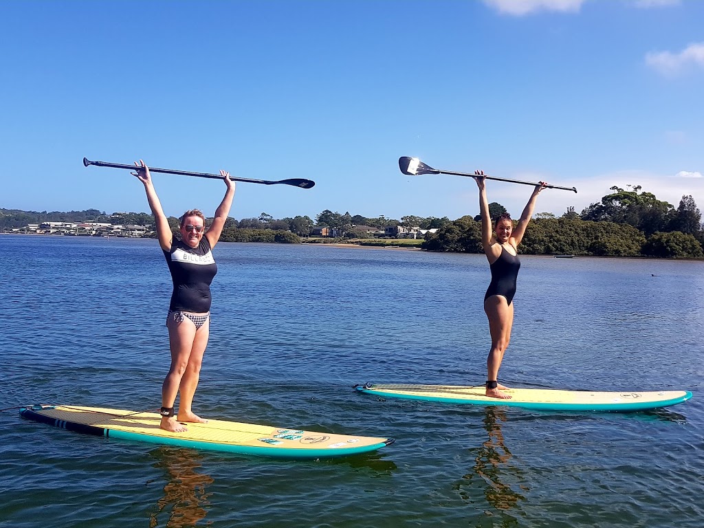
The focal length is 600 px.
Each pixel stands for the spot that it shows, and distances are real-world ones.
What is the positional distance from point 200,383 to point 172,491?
16.2 ft

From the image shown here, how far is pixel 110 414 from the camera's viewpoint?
8711mm

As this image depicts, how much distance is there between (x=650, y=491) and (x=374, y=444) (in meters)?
3.23

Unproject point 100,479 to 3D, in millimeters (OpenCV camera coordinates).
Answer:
(-2854, 2448, 6820)

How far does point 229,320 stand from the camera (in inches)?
813

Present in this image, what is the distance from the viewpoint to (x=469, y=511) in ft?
20.7

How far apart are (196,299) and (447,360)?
8482 millimetres

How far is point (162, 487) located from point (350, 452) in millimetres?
2197

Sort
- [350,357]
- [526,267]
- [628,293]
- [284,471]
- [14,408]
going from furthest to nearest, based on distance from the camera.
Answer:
[526,267], [628,293], [350,357], [14,408], [284,471]

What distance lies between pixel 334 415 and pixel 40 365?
6799mm

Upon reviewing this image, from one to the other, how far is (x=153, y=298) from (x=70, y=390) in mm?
17799

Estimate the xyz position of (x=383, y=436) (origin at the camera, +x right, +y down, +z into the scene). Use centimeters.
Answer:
(44, 244, 849)

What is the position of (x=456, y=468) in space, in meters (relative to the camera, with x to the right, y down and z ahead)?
(1.30, 2.53, 7.44)

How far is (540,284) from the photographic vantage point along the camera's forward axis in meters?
44.2

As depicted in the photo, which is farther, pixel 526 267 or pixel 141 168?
pixel 526 267

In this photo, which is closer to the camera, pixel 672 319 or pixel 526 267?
pixel 672 319

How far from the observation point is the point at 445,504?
21.1ft

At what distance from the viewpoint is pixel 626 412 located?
1005 cm

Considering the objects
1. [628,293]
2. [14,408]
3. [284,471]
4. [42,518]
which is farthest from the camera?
[628,293]

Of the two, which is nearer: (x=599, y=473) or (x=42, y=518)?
(x=42, y=518)

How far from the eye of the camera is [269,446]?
293 inches

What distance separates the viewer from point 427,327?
20.2 metres

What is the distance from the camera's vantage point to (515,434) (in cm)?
879
